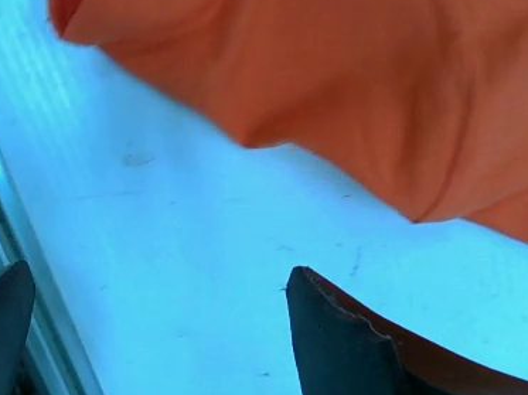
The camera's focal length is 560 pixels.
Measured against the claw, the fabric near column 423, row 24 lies right.
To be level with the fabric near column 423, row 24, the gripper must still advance 11.4 cm.
